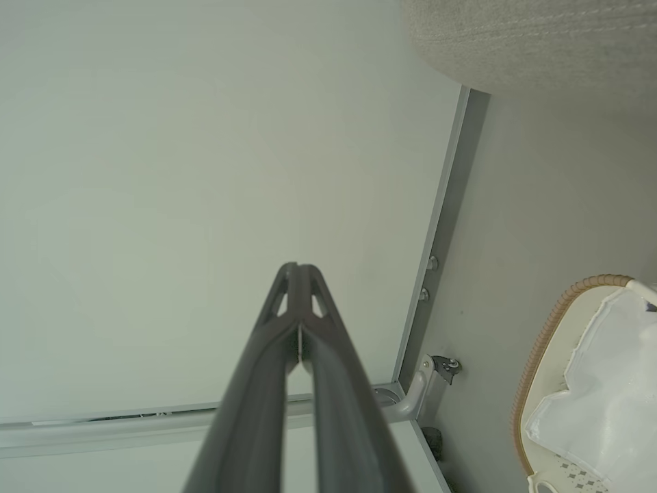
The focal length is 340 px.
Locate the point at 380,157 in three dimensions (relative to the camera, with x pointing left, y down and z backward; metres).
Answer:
(-0.105, -0.181, -0.709)

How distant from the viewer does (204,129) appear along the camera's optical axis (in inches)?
24.28

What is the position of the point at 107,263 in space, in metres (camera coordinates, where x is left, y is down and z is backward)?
(0.477, 0.034, -0.669)

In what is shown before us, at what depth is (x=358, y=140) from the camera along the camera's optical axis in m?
0.685

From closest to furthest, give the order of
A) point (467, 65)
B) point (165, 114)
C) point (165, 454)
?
point (467, 65)
point (165, 114)
point (165, 454)

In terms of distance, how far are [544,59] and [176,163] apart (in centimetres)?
59.3

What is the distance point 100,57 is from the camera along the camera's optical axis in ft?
1.728

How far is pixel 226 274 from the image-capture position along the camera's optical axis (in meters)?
0.754

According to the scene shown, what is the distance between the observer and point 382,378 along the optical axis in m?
1.020

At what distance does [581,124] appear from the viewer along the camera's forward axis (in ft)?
1.800

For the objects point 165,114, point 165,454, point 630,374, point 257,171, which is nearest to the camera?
point 630,374

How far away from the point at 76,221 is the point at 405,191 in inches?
27.04

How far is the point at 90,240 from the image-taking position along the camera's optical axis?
25.19 inches

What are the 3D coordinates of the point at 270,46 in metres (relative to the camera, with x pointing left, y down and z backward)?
(0.100, -0.343, -0.585)

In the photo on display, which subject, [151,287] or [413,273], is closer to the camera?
[151,287]

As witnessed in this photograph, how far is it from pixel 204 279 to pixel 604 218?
2.399 ft

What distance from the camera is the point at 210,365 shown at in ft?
2.819

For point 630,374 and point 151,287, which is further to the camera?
point 151,287

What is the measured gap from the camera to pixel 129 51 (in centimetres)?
53.6

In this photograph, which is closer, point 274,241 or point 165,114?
point 165,114

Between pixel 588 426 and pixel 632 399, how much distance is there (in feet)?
0.215

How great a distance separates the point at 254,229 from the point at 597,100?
0.598 m

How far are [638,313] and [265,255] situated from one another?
61.2cm
